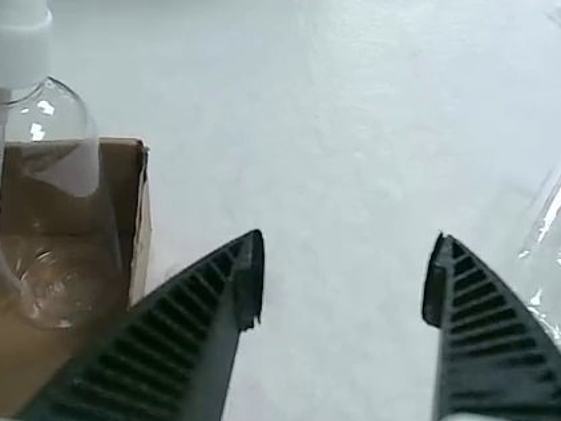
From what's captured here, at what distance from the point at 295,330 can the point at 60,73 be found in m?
0.201

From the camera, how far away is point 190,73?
1.127ft

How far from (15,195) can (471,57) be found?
11.66 inches

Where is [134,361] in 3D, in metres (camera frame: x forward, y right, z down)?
(0.094, -0.022, 0.023)

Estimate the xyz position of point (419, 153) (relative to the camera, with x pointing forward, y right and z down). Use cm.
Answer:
(31.4, 7.4, -3.0)

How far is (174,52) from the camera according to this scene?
355mm

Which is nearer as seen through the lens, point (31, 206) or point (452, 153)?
point (31, 206)

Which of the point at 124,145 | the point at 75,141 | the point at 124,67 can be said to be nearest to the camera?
the point at 75,141

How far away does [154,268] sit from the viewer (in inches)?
9.87

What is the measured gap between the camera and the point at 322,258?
0.860 ft

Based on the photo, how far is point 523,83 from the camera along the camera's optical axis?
36.1 centimetres

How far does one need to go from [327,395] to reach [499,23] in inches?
11.60

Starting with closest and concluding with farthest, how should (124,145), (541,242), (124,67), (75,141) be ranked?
1. (75,141)
2. (124,145)
3. (541,242)
4. (124,67)

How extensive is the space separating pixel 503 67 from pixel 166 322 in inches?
12.99

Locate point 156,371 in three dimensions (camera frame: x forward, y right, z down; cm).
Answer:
(9.3, -1.9, 2.4)

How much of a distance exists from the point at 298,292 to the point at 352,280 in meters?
0.025

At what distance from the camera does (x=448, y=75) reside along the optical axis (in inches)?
14.22

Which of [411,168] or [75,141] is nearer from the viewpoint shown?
[75,141]

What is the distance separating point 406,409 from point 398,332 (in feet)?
0.103

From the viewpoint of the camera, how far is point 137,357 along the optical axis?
3.77 inches

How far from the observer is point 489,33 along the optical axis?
39.0cm

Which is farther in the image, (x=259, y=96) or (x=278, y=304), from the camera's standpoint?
(x=259, y=96)

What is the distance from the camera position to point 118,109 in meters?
0.317
